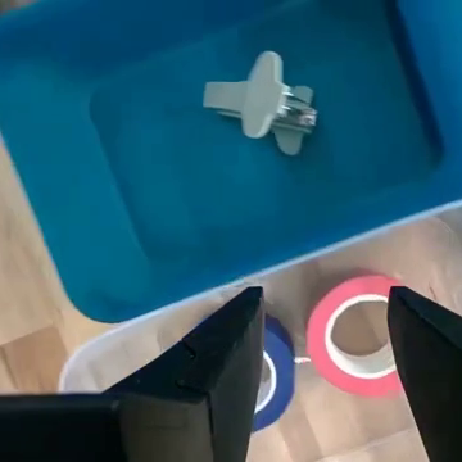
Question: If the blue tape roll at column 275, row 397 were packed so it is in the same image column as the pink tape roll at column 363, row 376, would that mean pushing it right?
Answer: yes

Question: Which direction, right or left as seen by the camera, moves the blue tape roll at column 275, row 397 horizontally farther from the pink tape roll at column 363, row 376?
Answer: left

